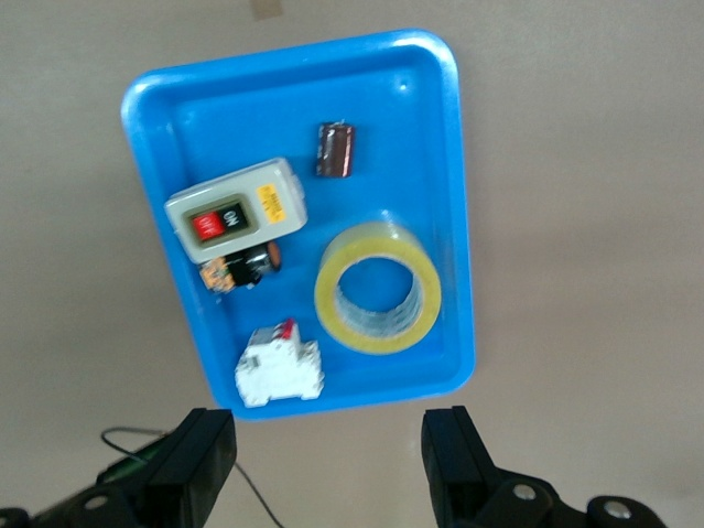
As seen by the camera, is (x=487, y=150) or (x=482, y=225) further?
(x=482, y=225)

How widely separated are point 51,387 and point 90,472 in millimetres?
120

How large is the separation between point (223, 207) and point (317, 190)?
0.09 meters

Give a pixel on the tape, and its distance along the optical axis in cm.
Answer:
[377,287], 41.8 cm

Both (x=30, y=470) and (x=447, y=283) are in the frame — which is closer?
(x=447, y=283)

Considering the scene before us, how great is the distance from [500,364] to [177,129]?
38.8 centimetres

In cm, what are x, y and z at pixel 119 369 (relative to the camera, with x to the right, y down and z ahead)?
(-24.3, 11.1, 44.5)

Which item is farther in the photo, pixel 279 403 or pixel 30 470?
pixel 30 470

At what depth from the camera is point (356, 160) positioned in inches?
14.68

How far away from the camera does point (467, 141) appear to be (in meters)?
0.37

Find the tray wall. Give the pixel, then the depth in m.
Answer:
[462, 221], 0.367 m

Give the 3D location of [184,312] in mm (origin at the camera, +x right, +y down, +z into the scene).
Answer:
(-166, 48, 423)

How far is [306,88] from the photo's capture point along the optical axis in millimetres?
351

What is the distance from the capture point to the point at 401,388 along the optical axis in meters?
0.43

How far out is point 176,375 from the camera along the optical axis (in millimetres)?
449

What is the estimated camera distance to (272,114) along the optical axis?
14.09 inches

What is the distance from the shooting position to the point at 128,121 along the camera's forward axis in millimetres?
329

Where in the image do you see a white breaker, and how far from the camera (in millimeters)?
[281,369], 407 millimeters

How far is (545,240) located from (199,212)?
0.31m

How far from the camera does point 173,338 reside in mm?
433
